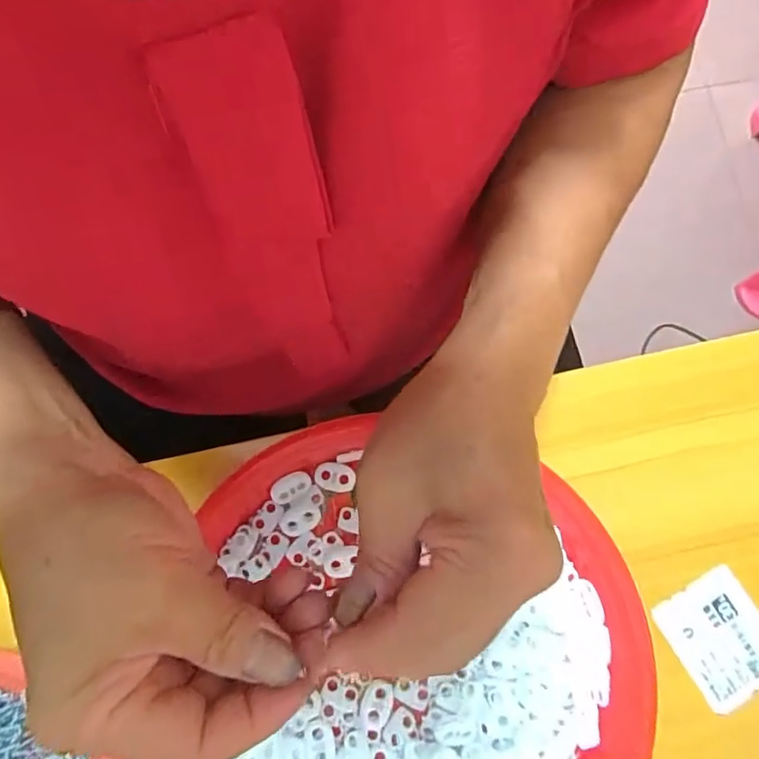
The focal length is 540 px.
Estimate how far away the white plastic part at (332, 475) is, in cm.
29.4
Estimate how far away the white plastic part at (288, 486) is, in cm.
29.1
